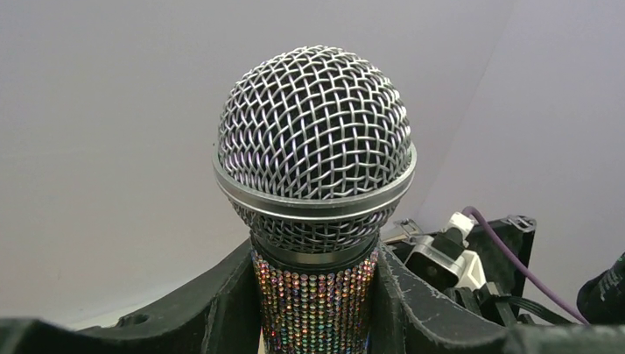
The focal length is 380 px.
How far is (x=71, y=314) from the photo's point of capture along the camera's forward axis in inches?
18.82

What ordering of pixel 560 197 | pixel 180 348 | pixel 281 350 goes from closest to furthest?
1. pixel 180 348
2. pixel 281 350
3. pixel 560 197

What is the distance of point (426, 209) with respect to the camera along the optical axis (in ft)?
2.821

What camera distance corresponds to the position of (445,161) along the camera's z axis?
79.9 centimetres

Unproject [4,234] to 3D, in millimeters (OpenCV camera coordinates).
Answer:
(-322, 60, 412)

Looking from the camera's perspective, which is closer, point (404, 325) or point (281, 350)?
point (404, 325)

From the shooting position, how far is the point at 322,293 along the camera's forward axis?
0.104 metres

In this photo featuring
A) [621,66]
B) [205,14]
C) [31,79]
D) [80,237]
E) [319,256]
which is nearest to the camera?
[319,256]

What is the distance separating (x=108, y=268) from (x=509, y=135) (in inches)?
26.69

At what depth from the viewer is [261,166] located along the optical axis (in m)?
0.084

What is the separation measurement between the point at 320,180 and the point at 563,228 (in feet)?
2.254

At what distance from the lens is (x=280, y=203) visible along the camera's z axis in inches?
3.26

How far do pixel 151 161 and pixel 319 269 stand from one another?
1.334 feet

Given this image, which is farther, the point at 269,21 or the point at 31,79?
the point at 269,21

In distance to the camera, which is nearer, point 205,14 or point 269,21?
point 205,14

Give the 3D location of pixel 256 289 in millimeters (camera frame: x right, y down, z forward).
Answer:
(-18, 37, 125)

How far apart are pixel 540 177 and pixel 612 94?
6.62 inches

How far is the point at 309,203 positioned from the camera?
0.082m

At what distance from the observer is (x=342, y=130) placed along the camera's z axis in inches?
3.22

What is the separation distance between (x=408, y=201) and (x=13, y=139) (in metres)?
0.682

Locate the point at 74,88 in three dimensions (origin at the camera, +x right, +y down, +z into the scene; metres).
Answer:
(-0.224, -0.084, 0.370)

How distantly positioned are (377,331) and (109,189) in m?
0.421

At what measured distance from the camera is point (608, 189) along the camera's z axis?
0.548 m
